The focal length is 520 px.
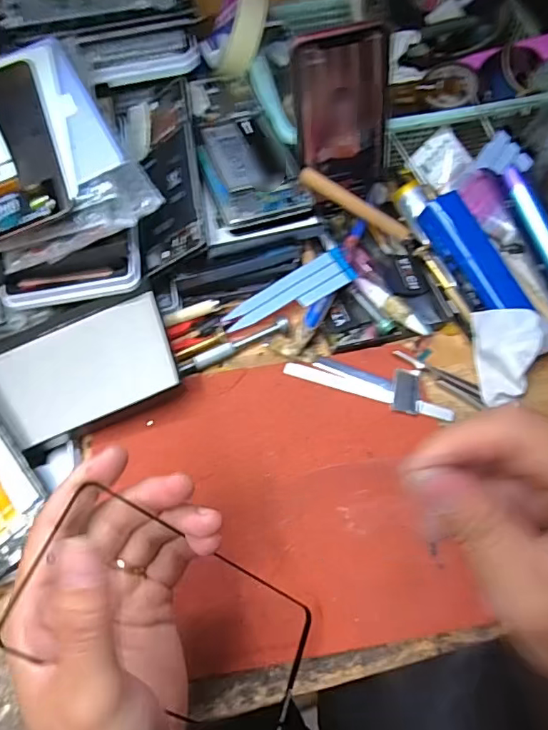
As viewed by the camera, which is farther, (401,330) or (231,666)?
(401,330)

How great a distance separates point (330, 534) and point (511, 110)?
1.215 ft

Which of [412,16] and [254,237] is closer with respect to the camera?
[254,237]

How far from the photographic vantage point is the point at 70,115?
35.6 centimetres

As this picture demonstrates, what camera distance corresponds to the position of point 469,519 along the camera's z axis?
7.82 inches

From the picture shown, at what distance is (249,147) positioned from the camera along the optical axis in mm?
426

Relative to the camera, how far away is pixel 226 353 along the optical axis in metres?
0.41

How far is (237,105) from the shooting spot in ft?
1.47

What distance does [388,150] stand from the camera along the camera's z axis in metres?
0.43

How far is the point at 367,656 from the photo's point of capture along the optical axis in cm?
32.4

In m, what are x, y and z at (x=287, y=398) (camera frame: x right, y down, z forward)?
(0.011, 0.026, 0.399)

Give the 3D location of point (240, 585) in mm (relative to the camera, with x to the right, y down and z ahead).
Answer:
(-22, 143, 338)

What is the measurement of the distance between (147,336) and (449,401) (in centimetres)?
23.3

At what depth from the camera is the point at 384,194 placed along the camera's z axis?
1.467ft

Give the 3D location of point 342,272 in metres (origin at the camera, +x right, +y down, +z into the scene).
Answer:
(0.054, -0.073, 0.414)

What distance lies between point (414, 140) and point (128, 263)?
0.27m

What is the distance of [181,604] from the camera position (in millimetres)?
333

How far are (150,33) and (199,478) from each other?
359mm

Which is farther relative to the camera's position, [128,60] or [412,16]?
[412,16]

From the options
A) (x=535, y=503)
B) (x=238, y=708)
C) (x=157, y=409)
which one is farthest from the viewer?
(x=157, y=409)

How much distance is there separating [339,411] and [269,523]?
9.7cm

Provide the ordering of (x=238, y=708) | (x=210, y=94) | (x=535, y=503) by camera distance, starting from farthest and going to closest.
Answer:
(x=210, y=94) → (x=238, y=708) → (x=535, y=503)
